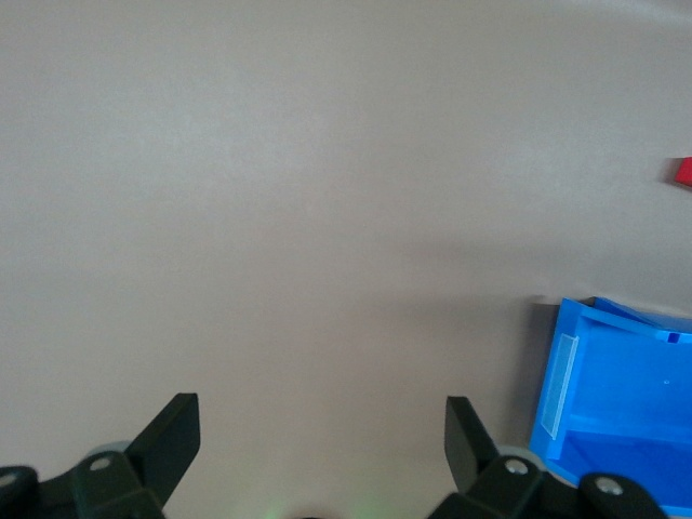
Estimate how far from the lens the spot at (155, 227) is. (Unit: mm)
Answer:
619 mm
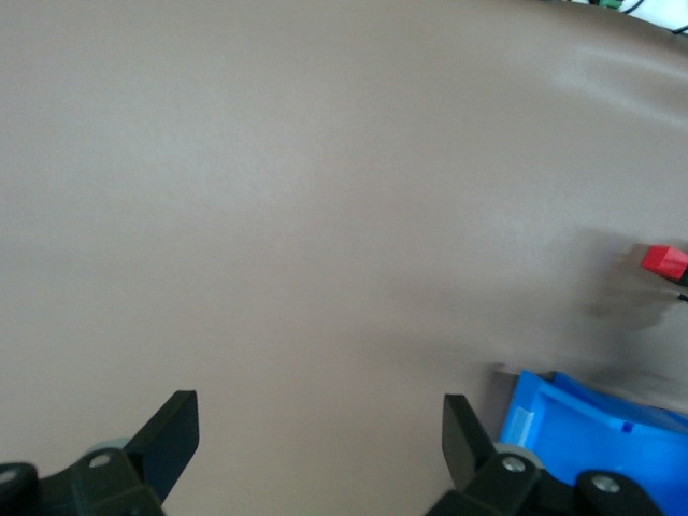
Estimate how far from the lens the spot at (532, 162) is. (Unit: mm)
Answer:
588 mm
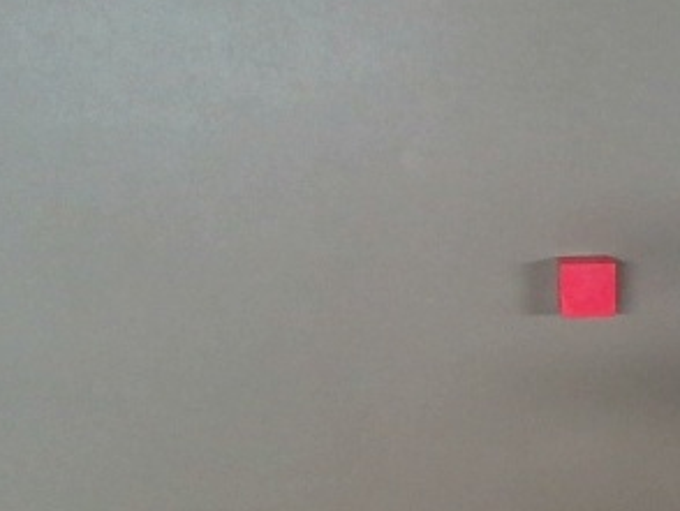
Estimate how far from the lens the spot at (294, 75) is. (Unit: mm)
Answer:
599 mm
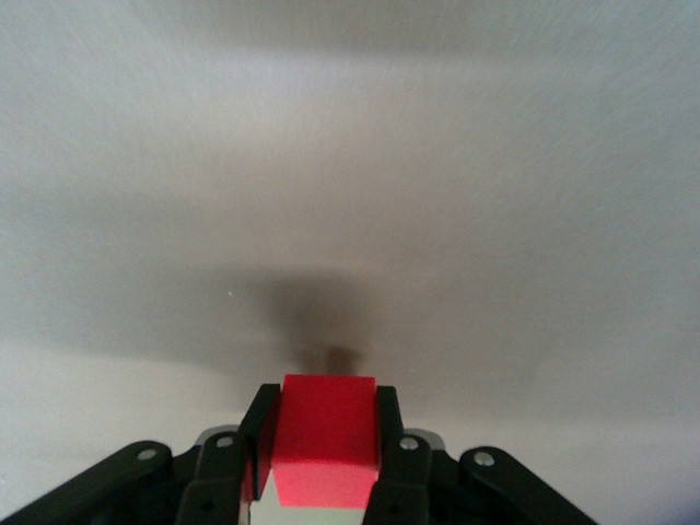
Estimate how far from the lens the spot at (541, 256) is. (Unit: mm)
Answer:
134 mm
